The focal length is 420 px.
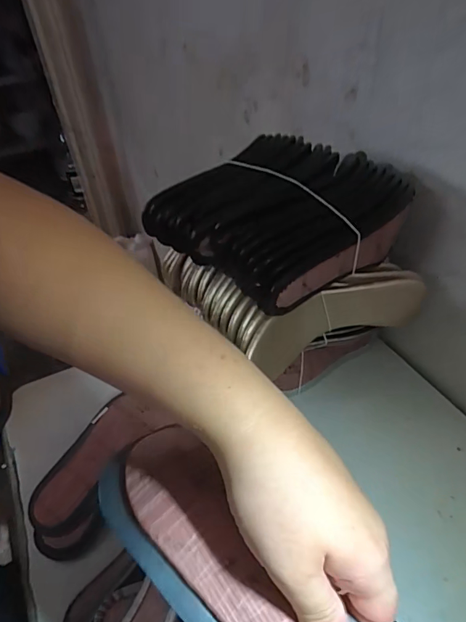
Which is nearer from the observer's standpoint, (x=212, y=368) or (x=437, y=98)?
(x=212, y=368)

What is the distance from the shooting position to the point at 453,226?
0.462 meters

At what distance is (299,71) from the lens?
2.120ft

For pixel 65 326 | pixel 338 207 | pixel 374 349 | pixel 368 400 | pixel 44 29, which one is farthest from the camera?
pixel 44 29

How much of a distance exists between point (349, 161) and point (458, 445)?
33.2cm

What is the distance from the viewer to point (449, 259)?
474mm

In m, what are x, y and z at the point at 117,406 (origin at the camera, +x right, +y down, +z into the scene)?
(-0.141, 0.120, 0.496)

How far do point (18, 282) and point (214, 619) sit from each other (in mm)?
192

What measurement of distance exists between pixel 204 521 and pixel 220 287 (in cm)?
26.6

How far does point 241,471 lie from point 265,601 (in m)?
0.074

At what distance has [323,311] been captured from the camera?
0.444 meters

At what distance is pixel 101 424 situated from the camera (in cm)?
48.6

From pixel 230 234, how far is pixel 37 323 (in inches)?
8.31

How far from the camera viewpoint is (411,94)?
1.511 ft

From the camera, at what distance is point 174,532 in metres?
0.202

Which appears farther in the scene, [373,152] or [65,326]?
[373,152]

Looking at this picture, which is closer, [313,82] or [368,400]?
[368,400]

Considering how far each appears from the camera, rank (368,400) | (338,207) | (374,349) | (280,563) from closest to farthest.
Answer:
1. (280,563)
2. (338,207)
3. (368,400)
4. (374,349)

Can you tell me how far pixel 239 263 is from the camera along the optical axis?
396mm

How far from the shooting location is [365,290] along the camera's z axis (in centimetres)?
44.1

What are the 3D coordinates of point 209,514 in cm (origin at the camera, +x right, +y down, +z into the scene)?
(-1.3, 11.0, 20.8)

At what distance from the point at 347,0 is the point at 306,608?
0.657 m

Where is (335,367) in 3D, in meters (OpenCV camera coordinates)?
(0.136, 0.081, 0.556)
